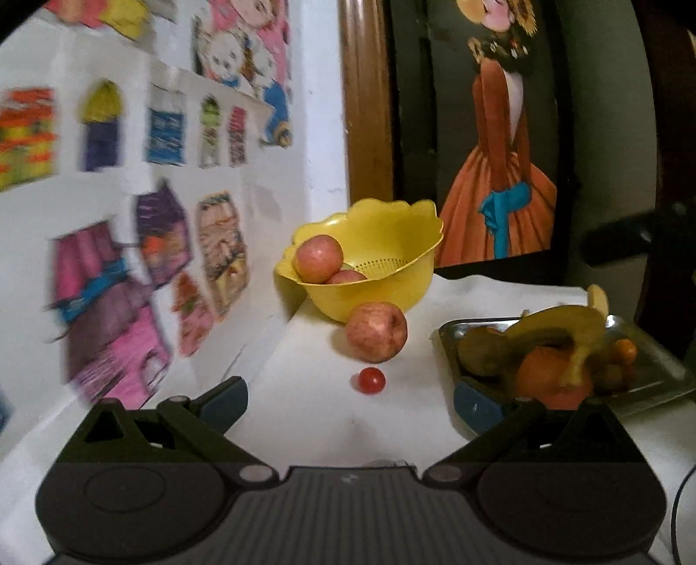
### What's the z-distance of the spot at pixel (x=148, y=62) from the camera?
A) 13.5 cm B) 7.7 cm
A) 13.5 cm

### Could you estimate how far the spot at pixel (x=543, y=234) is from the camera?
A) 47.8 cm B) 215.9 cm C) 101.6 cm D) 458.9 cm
C) 101.6 cm

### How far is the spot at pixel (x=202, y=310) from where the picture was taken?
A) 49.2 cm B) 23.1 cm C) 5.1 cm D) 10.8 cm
B) 23.1 cm

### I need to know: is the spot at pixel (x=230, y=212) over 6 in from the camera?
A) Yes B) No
A) Yes

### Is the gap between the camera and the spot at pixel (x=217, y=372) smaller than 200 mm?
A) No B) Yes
A) No

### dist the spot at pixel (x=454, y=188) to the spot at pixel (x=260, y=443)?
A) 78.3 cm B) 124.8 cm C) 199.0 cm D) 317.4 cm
A) 78.3 cm

